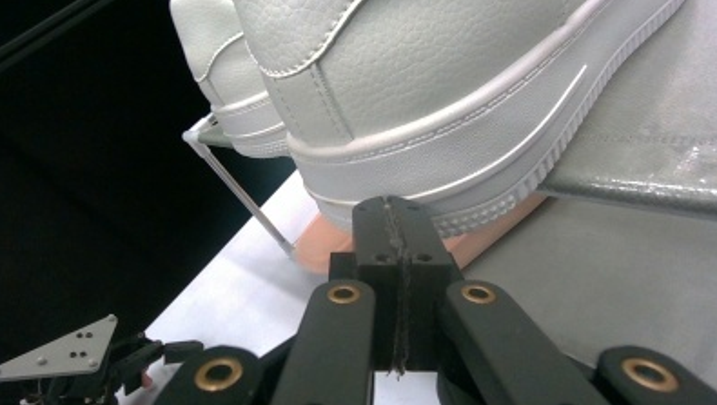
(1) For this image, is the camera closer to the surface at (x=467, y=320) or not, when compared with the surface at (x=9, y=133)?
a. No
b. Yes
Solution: b
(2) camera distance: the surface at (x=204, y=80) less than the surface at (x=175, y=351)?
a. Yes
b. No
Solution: a
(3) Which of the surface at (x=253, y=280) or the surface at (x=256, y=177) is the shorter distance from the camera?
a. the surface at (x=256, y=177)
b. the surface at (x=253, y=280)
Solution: b
